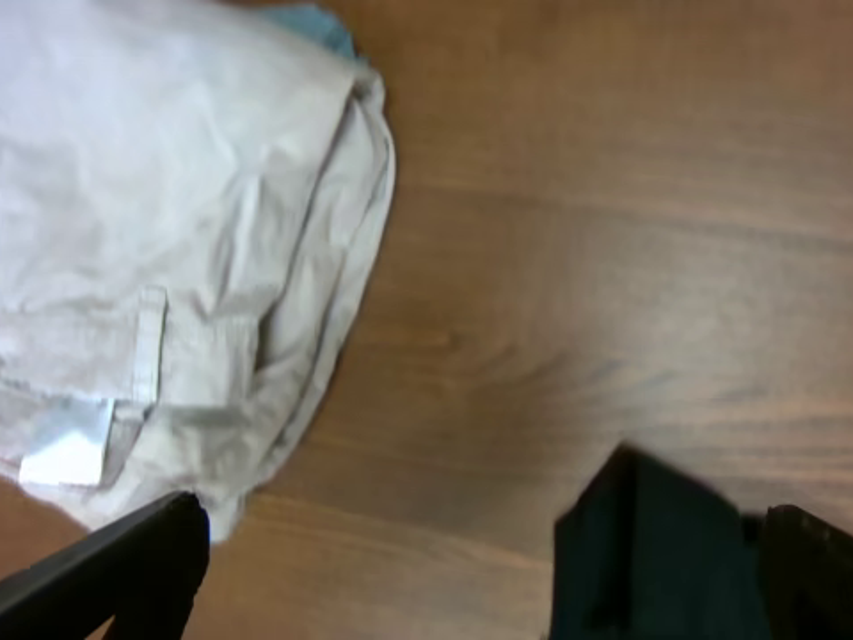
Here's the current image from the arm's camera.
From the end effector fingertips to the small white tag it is 10.6 in.
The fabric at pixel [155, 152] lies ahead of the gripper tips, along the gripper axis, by 8.7 in.
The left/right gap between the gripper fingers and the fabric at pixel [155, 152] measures 6.5 in left.
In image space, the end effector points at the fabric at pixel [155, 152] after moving up.
